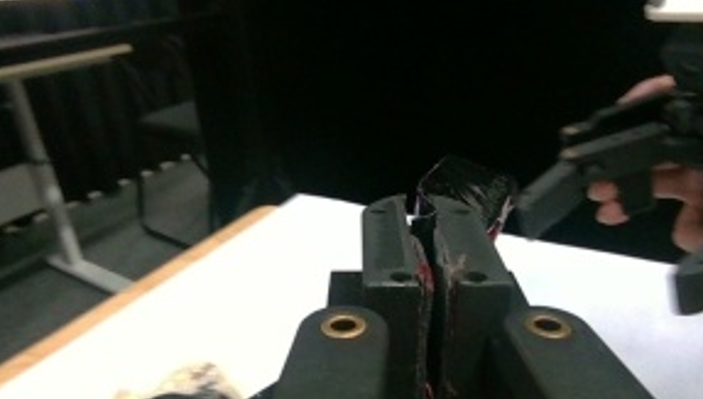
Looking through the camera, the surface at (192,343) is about 45.5 cm away.
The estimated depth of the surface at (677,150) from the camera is 26.1 cm.
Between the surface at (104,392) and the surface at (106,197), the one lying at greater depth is the surface at (106,197).
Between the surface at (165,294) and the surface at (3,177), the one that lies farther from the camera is the surface at (3,177).
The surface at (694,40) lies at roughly 24.8 cm from the camera.
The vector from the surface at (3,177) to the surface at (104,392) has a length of 149.2 cm.
